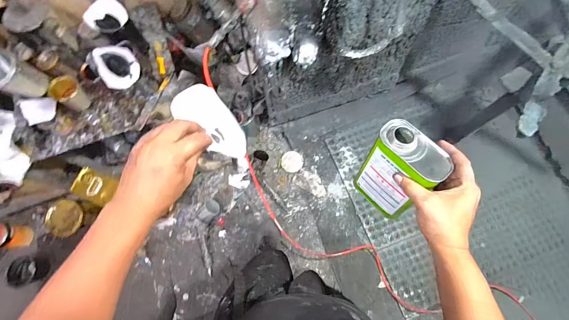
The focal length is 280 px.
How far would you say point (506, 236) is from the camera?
129.0 centimetres

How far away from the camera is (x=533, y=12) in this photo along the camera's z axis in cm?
119.4

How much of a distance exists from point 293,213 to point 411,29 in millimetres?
954

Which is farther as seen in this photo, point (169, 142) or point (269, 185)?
point (269, 185)

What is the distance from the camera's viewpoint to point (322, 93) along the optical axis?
1.377 meters

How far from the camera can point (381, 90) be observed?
1.488m

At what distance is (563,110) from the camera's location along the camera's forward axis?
1.259 metres

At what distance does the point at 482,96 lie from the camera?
5.089 feet

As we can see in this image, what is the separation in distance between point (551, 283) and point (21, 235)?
254.2 cm

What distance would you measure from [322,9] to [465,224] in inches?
25.13

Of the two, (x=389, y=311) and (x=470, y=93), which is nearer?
(x=389, y=311)

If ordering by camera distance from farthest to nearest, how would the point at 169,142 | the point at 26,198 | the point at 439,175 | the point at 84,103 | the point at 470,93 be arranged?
the point at 470,93, the point at 26,198, the point at 84,103, the point at 439,175, the point at 169,142

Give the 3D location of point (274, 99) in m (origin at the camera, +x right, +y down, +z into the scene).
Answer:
(-0.048, -0.278, 1.315)

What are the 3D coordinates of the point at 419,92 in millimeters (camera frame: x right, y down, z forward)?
(739, -369, 1543)

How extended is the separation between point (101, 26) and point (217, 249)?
1.020 meters

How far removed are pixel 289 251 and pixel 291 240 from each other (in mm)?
53

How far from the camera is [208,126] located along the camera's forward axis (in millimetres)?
494

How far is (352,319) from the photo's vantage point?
0.375m

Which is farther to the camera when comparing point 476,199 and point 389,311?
point 389,311

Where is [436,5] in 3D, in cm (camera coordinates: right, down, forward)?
(55.4, -56.3, 102.3)

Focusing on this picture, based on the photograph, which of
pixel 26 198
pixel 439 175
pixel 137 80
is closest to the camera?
pixel 439 175

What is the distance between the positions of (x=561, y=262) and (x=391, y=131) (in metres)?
1.497

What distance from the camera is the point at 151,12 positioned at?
116.4 centimetres
